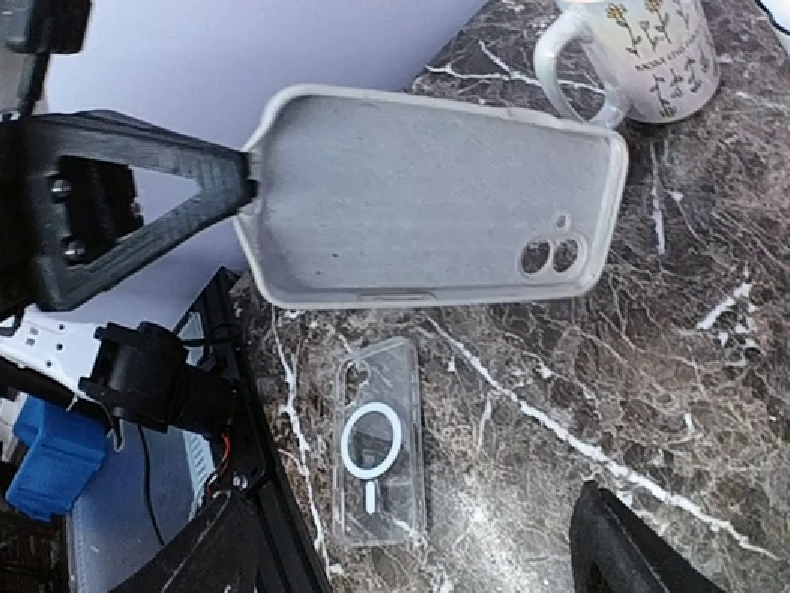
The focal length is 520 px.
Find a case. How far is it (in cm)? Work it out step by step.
Pixel: (398, 198)
Edges: (418, 305), (441, 99)
Size in pixels = sqrt((441 - 418)^2 + (305 - 99)^2) = 207 px
True size ≈ 7.5 cm
Depth = focal length * true size / size in pixels = 520 * 7.5 / 207 = 18.8 cm
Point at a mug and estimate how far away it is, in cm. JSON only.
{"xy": [622, 9], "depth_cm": 24.5}
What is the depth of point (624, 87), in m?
0.304
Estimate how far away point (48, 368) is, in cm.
35.0
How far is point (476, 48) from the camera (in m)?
0.507
